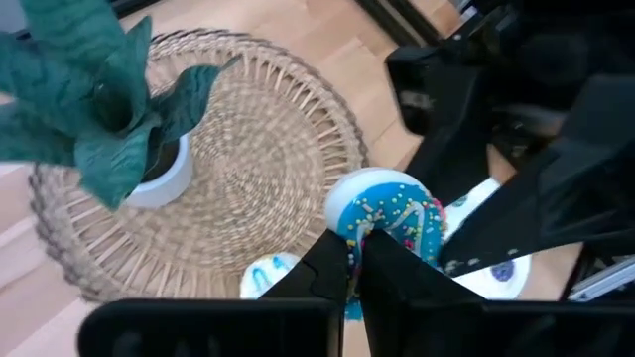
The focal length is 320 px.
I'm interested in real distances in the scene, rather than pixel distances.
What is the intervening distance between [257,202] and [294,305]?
0.36 metres

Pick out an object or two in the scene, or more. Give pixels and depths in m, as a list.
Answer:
- blue sprinkled donut (390, 210): 0.094 m

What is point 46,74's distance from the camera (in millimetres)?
189

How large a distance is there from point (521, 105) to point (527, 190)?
0.06m

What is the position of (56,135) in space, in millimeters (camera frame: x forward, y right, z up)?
(206, -172, 30)

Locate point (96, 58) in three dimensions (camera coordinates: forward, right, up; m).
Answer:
(0.212, -0.149, 0.083)

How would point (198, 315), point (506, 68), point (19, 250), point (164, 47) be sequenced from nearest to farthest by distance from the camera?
point (198, 315) < point (506, 68) < point (19, 250) < point (164, 47)

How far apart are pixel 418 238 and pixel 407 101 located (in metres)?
0.12

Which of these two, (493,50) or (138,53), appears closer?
(493,50)

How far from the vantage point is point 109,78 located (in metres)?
0.21

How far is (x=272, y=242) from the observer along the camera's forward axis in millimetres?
380

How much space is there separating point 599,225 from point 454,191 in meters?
0.05

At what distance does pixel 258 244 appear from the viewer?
375 mm

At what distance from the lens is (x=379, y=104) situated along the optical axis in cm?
49.2

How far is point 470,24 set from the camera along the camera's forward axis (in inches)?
23.68

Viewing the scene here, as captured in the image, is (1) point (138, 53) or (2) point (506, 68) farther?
(1) point (138, 53)

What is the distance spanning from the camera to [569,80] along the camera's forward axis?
0.399ft

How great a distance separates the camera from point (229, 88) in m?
0.42
